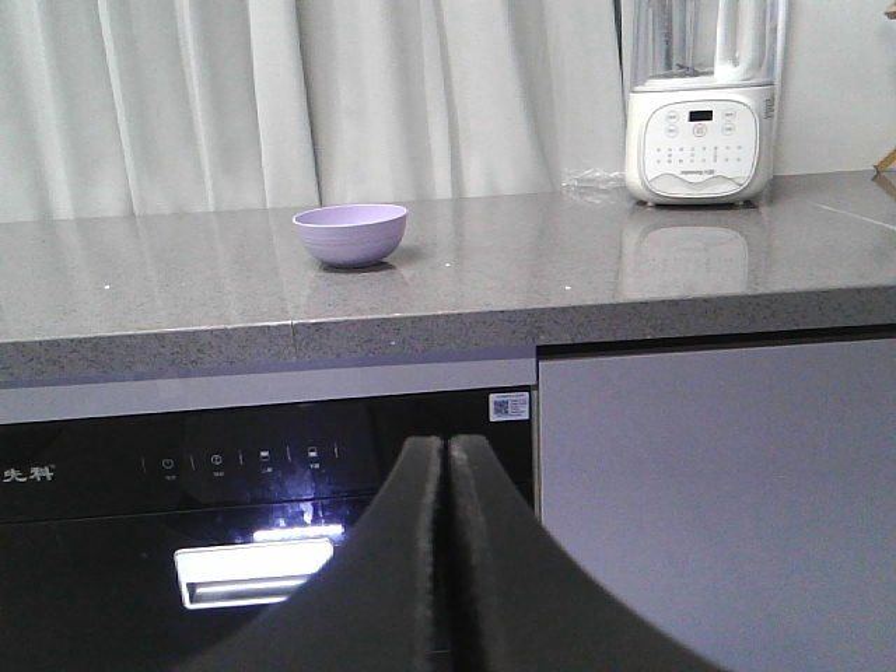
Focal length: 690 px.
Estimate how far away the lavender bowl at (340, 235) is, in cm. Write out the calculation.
Physical size ≈ 11.4 cm
Opposite edges: (300, 235), (402, 235)
Apparent size = 402 − 300 = 102 px
Depth = focal length × physical size / apparent size = 690 × 11.4 / 102 = 77.1 cm
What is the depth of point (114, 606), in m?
0.778
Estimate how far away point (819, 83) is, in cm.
120.5
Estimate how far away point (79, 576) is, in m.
0.758
